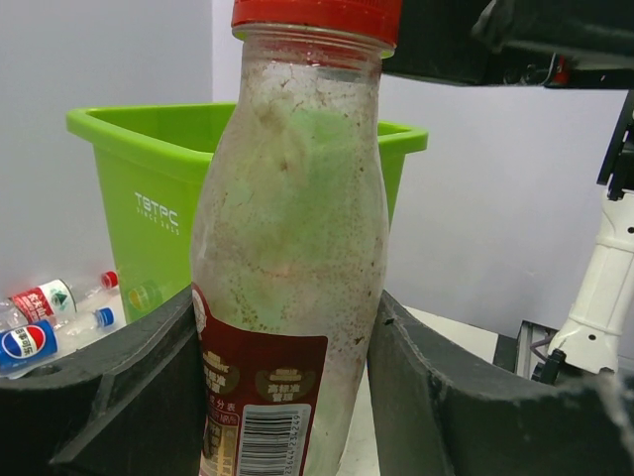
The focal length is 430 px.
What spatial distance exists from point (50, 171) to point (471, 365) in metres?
0.774

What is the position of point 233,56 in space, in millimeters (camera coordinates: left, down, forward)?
(184, -399, 937)

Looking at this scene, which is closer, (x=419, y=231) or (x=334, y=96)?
(x=334, y=96)

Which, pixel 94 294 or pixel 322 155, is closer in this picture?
pixel 322 155

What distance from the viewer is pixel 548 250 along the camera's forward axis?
773 mm

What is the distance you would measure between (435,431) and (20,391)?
2.23 inches

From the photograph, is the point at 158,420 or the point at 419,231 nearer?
the point at 158,420

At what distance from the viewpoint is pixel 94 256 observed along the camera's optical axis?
2.613 feet

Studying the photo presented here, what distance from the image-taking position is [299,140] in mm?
95

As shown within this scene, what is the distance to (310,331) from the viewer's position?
10.4cm

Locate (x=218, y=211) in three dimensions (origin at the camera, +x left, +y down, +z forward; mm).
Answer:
(23, -6, 100)

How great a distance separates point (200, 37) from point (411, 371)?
98.2 centimetres

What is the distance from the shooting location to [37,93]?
63.9 cm

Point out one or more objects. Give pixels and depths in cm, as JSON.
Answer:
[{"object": "Pepsi bottle", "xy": [23, 343], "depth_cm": 59.3}]

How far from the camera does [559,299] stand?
0.791 m

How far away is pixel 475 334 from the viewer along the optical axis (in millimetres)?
788

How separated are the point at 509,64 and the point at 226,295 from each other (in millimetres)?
154

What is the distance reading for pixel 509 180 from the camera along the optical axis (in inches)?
30.22
